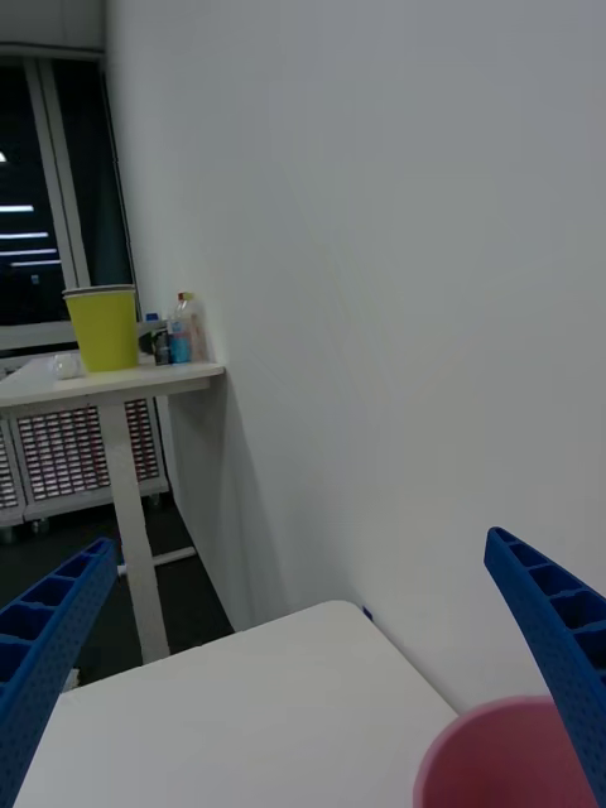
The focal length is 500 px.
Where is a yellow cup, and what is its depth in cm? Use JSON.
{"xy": [106, 326], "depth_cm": 141.0}
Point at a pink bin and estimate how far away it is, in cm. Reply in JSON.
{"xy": [508, 753], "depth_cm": 29.0}
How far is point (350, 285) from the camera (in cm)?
65.4
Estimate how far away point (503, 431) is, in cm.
44.0
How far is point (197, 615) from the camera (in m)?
2.12
